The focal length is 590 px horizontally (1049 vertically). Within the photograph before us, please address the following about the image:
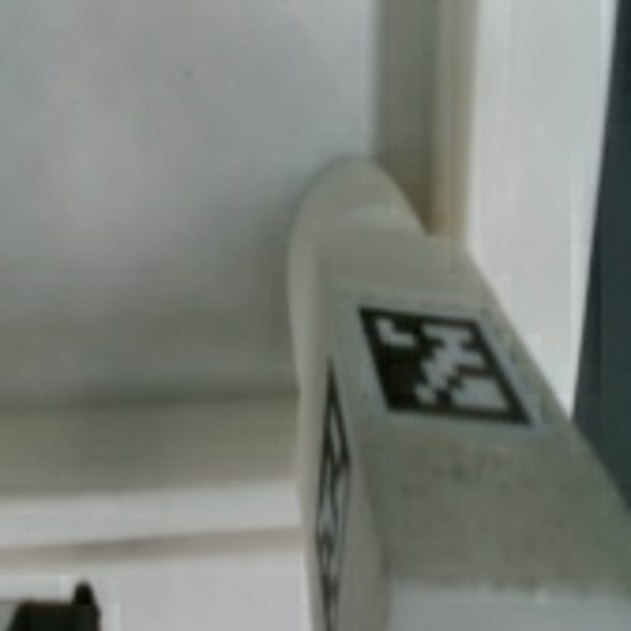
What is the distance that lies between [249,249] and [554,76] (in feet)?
0.23

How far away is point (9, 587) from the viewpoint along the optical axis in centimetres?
12.5

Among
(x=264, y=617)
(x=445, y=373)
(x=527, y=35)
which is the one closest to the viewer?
(x=445, y=373)

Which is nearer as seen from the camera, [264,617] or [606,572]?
[606,572]

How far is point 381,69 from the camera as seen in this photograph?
137 mm

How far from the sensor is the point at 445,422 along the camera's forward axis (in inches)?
2.94

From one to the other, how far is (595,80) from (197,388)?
9.6 centimetres

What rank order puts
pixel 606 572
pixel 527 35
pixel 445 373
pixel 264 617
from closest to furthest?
pixel 606 572
pixel 445 373
pixel 527 35
pixel 264 617

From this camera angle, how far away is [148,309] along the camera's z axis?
142 mm

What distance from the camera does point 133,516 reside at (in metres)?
0.13

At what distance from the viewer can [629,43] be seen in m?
0.15

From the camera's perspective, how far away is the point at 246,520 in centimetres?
12.9

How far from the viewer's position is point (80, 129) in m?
0.13

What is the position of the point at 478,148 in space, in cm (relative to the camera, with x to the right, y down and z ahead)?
(3.2, -1.8, 11.7)

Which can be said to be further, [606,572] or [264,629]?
[264,629]

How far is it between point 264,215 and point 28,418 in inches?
2.48

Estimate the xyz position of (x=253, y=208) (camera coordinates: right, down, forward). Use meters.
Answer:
(-0.015, -0.014, 0.140)

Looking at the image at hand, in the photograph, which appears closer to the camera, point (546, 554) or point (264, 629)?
point (546, 554)

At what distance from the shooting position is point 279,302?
145 mm

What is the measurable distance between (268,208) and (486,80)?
52mm

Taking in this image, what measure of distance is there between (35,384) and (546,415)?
0.385 feet

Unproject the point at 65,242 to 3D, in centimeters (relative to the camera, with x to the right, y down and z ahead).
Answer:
(-5.8, -1.0, 13.7)

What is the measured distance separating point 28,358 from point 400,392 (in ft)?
0.33
